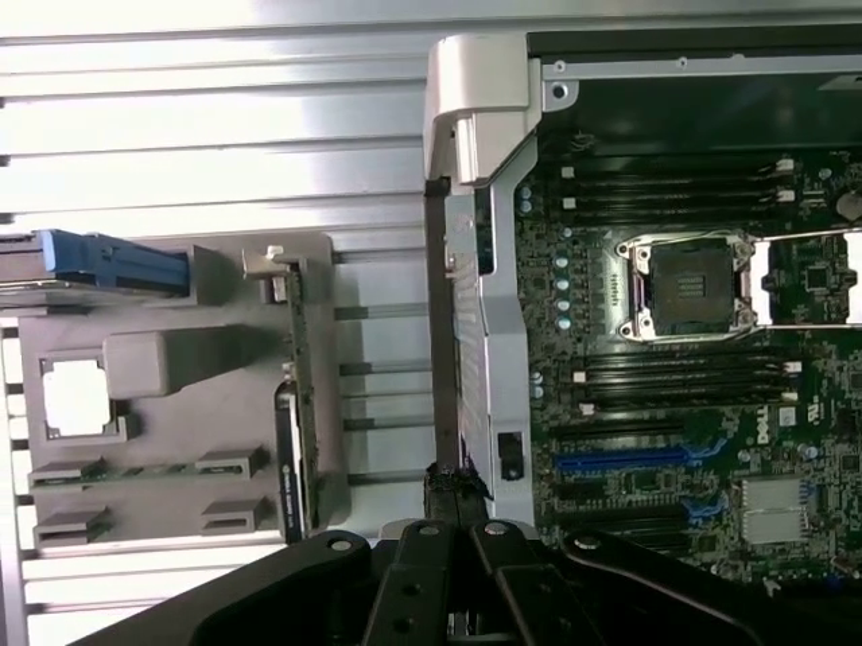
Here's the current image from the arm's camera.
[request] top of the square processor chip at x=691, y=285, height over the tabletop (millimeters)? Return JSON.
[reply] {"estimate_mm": 20}
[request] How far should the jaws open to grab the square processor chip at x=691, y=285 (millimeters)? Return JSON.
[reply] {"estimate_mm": 62}
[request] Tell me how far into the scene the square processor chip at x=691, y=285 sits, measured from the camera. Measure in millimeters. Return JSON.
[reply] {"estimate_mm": 362}
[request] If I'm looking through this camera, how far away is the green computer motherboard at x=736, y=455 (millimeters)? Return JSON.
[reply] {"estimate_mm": 369}
